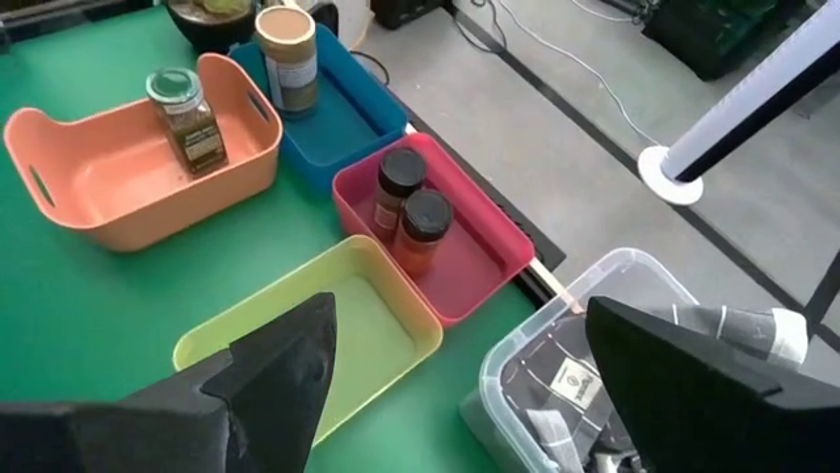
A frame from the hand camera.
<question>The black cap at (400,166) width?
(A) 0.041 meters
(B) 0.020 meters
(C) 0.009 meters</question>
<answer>(A) 0.041 meters</answer>
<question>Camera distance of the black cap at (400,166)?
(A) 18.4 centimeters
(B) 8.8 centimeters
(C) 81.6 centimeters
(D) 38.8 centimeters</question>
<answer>(D) 38.8 centimeters</answer>
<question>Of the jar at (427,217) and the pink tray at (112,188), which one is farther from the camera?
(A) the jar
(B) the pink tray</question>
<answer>(B) the pink tray</answer>
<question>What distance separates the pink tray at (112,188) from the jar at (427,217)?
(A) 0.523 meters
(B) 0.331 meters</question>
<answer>(B) 0.331 meters</answer>
